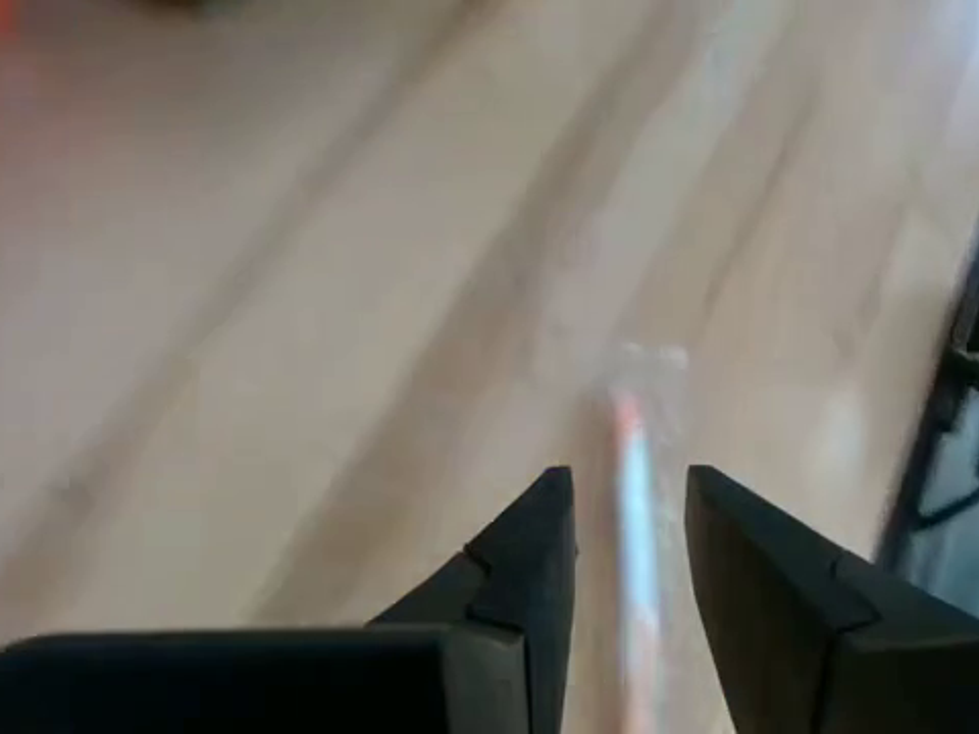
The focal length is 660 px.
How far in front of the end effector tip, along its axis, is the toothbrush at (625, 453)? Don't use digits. eight centimetres
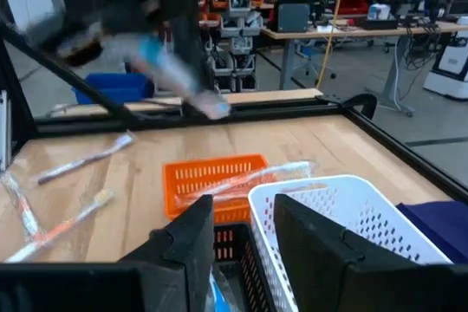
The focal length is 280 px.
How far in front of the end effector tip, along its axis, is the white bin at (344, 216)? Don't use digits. twenty-one centimetres
